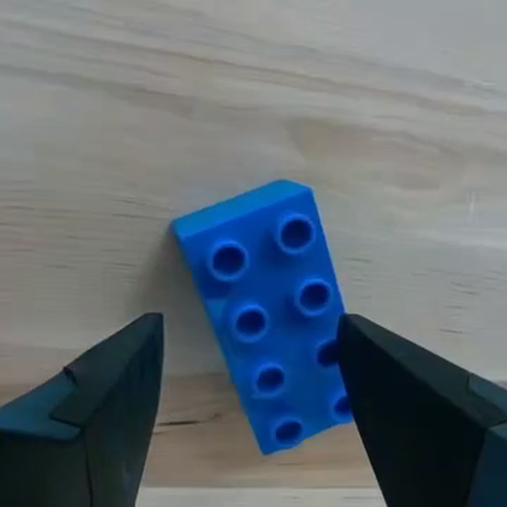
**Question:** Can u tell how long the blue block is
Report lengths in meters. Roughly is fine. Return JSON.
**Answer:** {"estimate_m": 0.06}

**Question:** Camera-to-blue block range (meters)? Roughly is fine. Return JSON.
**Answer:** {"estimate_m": 0.11}

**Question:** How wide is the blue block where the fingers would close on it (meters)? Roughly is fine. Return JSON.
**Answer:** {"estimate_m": 0.03}

